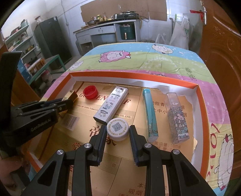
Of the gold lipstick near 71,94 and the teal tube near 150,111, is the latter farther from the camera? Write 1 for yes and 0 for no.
0
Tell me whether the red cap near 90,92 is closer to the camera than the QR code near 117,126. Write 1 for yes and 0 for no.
0
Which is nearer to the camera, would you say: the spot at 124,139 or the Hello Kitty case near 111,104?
the spot at 124,139
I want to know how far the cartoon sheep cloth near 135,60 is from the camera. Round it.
27 centimetres
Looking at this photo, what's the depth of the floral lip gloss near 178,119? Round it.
11 centimetres
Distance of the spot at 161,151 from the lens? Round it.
7 centimetres
